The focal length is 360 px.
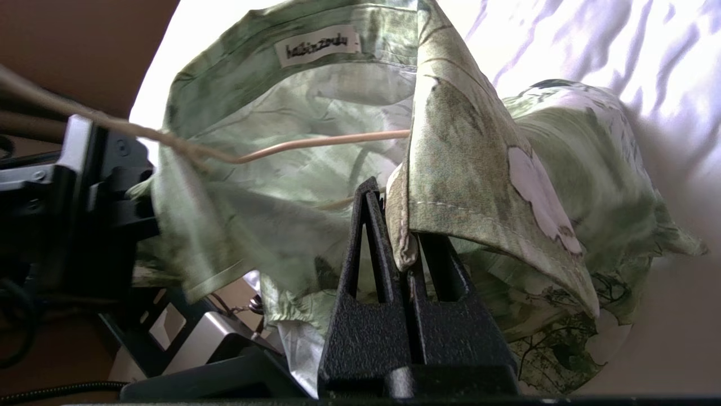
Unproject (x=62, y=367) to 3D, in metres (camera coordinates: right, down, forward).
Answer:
(-1.273, 0.694, 1.513)

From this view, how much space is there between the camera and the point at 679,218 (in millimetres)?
309

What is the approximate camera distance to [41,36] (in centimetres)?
119.6

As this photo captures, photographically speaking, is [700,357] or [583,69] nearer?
[700,357]

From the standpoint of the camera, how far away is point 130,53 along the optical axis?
4.642 ft

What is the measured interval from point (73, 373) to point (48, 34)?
1.347 meters

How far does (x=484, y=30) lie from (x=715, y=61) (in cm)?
20.8

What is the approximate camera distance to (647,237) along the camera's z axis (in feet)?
0.928

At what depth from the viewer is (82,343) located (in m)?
1.651

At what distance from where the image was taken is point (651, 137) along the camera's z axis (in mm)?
331

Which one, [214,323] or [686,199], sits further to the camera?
[214,323]

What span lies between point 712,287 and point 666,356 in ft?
0.229

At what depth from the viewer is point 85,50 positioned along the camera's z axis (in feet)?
4.282

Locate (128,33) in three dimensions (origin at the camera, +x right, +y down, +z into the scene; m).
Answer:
(-0.902, -0.661, 1.379)

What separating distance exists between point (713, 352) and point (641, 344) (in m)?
0.047

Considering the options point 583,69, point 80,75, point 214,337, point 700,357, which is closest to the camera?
point 700,357

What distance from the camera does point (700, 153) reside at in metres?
0.313

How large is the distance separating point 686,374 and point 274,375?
0.463m

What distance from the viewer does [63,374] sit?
1.496 meters

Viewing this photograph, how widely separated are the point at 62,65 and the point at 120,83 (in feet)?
0.632

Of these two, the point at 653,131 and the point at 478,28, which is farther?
the point at 478,28

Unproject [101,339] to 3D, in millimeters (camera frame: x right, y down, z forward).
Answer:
(-1257, 656, 1721)

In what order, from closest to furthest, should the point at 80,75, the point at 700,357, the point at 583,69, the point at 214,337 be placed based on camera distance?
1. the point at 700,357
2. the point at 583,69
3. the point at 214,337
4. the point at 80,75
